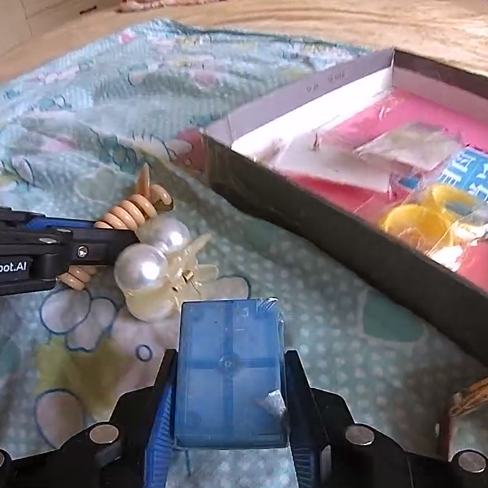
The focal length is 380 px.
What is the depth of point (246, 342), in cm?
10.5
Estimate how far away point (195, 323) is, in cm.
10.9
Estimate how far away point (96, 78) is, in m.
0.422
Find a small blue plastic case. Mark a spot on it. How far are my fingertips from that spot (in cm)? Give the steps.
Where the fingertips would meet: at (233, 373), depth ≈ 12.9 cm
Small blue plastic case: at (228, 380), depth ≈ 9.8 cm
Forward = object depth − fingertip depth = 9.8 − 12.9 = -3.1 cm
Right of the fingertips ≈ -0.2 cm
Down from the fingertips ≈ -0.7 cm
Distance = √(forward² + right² + down²) = √((-3.1)² + (-0.2)² + (-0.7)²) = 3.2 cm
